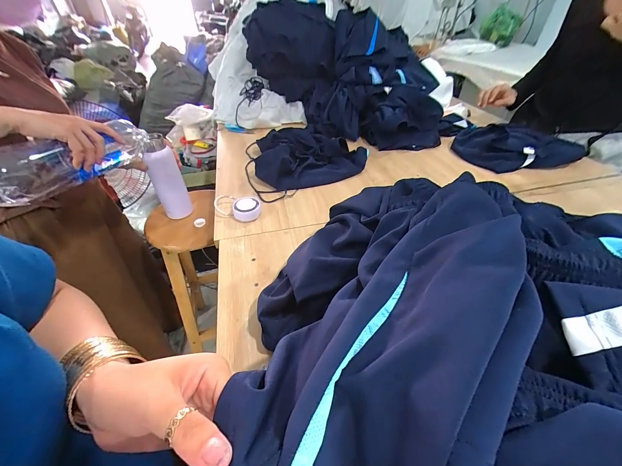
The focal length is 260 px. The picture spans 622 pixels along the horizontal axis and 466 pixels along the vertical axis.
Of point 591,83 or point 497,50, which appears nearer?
point 591,83

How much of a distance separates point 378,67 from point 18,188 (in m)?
1.054

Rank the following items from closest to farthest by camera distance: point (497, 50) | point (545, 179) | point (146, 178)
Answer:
1. point (545, 179)
2. point (146, 178)
3. point (497, 50)

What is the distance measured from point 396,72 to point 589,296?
0.988 m

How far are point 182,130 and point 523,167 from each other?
1.646 metres

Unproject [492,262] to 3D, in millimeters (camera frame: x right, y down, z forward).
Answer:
(148, 24, 216)

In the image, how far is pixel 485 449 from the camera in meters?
0.131

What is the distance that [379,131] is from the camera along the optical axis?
90.4cm

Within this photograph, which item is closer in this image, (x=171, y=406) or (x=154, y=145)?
(x=171, y=406)

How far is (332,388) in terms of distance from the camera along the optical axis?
0.169 metres

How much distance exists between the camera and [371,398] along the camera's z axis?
176mm

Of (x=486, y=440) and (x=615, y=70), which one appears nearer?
(x=486, y=440)

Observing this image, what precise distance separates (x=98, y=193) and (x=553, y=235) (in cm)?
94.5

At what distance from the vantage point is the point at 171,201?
765 mm

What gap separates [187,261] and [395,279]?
0.972 meters

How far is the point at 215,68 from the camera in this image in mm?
1807

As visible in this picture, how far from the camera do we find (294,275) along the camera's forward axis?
414mm

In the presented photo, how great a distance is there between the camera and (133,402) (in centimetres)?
14.9

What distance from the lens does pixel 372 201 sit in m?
0.466

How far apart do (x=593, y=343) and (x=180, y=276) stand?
2.852 feet

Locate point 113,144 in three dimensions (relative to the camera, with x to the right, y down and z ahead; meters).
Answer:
(-0.401, -0.181, 0.537)

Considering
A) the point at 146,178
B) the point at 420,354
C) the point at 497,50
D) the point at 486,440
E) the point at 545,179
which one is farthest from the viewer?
the point at 497,50

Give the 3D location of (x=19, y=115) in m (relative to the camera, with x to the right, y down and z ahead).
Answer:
(-0.470, -0.190, 0.426)
